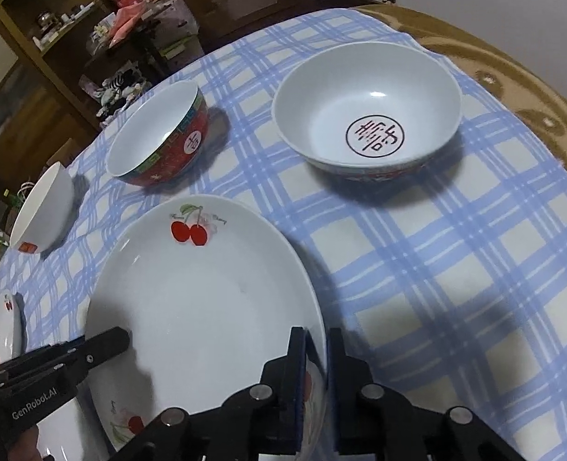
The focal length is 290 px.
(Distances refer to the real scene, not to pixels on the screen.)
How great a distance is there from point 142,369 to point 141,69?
1539 mm

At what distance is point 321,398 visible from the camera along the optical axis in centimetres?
10.0

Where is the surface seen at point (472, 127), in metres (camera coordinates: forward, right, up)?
(0.170, 0.137, 0.082)

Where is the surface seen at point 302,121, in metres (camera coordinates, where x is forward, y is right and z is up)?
(0.188, 0.011, 0.075)

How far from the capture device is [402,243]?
0.501ft

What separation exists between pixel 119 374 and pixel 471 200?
270 mm

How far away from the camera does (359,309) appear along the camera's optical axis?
140mm

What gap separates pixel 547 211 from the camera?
0.411 ft

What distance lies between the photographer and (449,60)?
0.21 metres

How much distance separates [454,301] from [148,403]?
207 mm

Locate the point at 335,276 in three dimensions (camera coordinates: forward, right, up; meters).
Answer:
(0.155, 0.029, -0.025)

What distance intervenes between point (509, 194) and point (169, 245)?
226 millimetres

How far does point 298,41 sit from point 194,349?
343mm

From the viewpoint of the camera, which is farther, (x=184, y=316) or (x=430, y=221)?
(x=184, y=316)

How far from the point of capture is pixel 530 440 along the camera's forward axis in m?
0.07

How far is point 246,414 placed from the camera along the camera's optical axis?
65 millimetres

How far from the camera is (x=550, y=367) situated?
0.09 meters

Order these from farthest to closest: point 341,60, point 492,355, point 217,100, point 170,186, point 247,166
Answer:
point 217,100
point 170,186
point 247,166
point 341,60
point 492,355

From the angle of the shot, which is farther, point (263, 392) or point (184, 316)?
point (184, 316)

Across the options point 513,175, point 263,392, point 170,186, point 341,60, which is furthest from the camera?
point 170,186

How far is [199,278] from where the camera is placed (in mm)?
176

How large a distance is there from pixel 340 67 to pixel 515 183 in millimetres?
146

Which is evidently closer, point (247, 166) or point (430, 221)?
point (430, 221)
